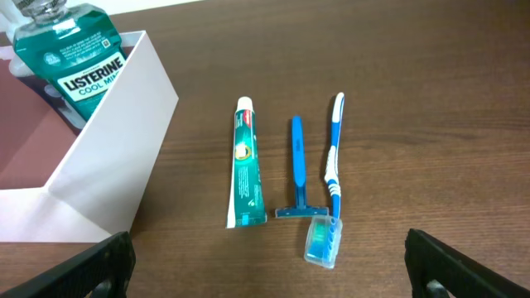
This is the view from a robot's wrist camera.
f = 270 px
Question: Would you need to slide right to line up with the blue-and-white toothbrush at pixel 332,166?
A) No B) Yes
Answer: B)

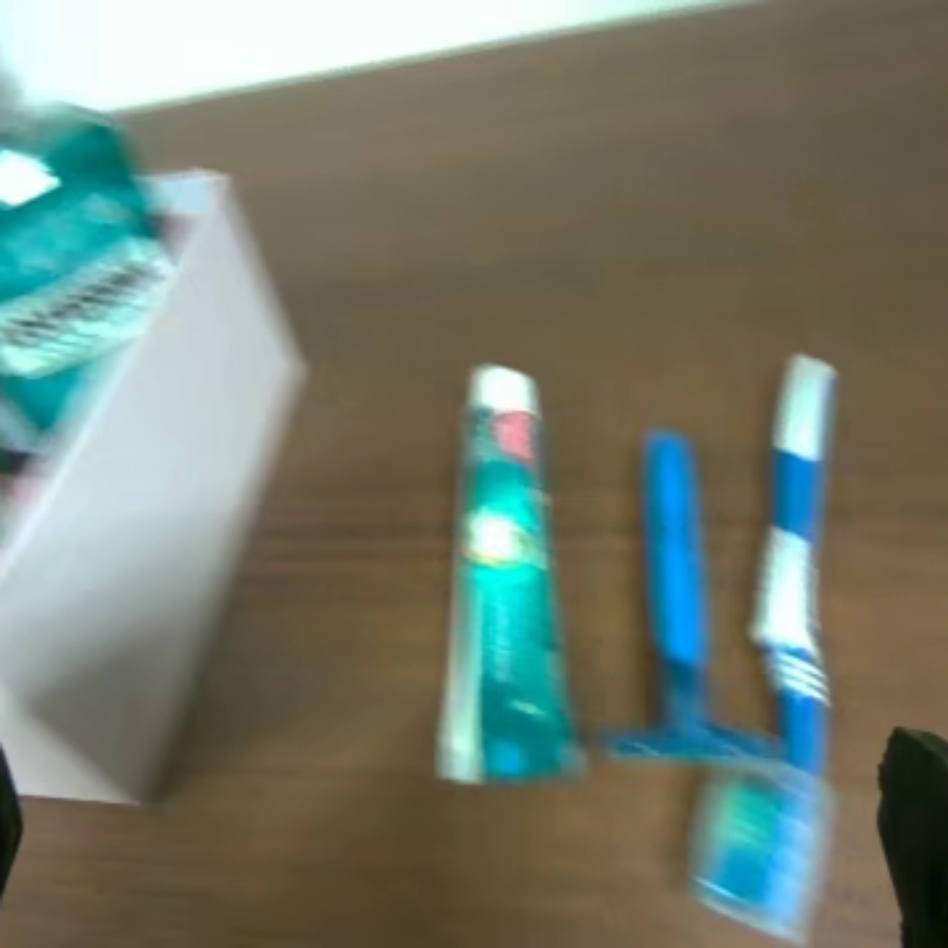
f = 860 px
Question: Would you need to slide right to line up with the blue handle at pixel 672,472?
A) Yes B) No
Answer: A)

